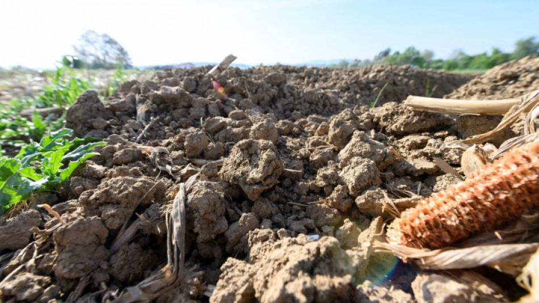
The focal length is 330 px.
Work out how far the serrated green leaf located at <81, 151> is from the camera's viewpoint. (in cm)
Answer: 50.2
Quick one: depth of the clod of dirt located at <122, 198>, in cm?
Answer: 38.0
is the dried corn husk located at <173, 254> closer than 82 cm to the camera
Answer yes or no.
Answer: Yes
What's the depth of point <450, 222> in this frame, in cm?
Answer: 29.1
